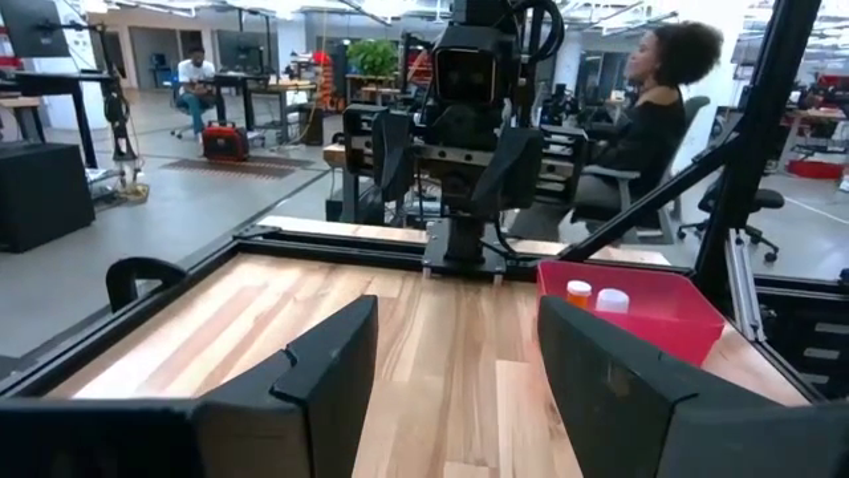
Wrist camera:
Prompt: Which sideways error, left or right from the camera's view, does the gripper have when the small medicine bottle at (579, 290) is the reference?
Response: left

Prompt: Should the camera swing left or right to bring the white cap at (612, 300) toward the centre of the view?
Response: right

